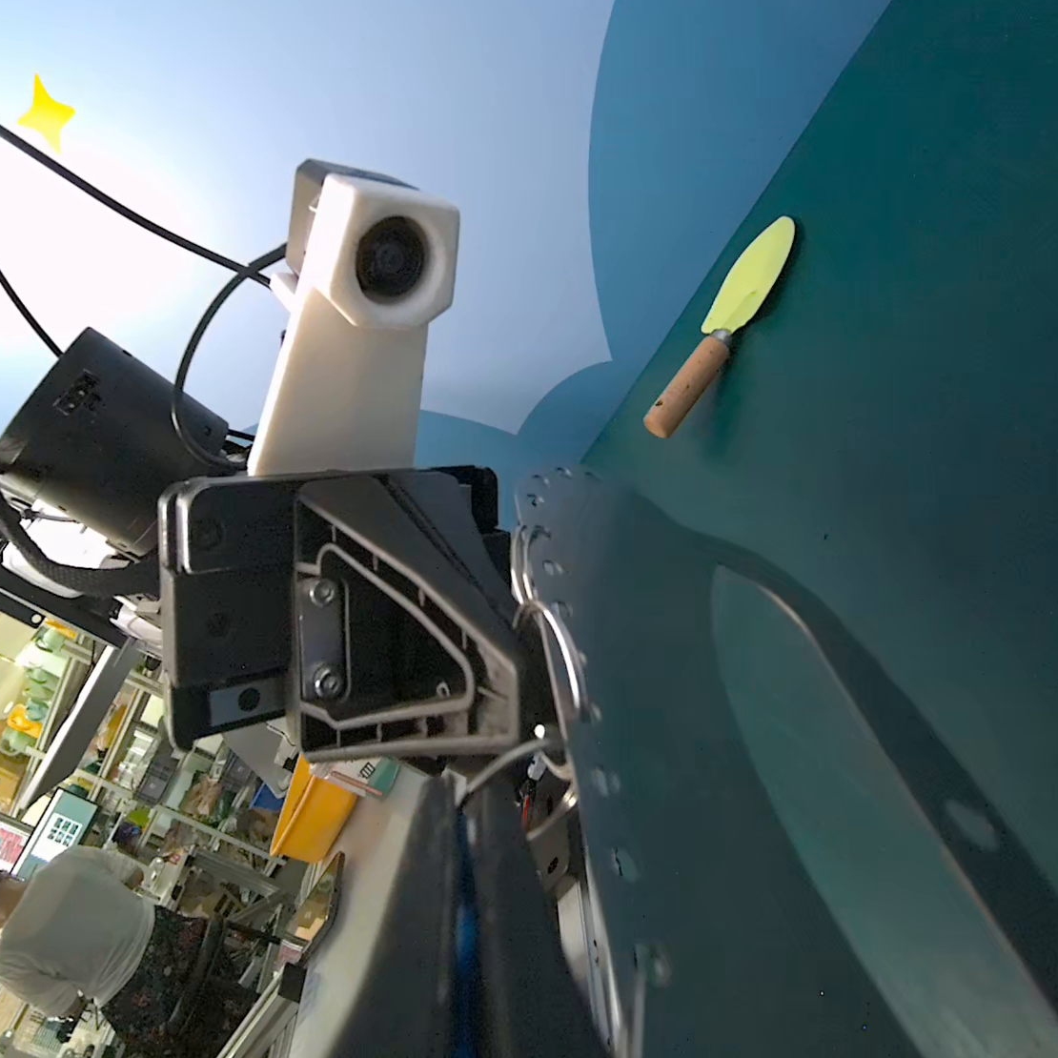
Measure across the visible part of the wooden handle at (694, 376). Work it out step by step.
Real size ≈ 9.1 cm
Opposite edges: (653, 432), (726, 334)
Size in pixels = sqrt((726 - 653)^2 + (432 - 334)^2) = 122 px
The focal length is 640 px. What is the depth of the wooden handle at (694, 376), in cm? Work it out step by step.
Depth = focal length * real size / size in pixels = 640 * 9.1 / 122 = 47.7 cm
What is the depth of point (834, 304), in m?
0.400
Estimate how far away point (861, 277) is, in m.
0.387
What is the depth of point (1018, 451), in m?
0.247
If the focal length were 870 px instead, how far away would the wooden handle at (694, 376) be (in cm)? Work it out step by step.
Depth = focal length * real size / size in pixels = 870 * 9.1 / 122 = 64.9 cm
